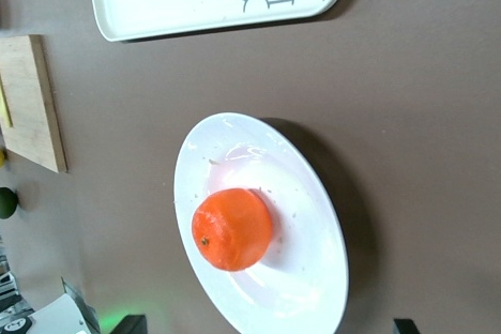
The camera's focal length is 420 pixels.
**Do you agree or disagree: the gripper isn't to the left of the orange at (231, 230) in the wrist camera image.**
agree

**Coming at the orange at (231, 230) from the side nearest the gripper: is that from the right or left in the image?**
right

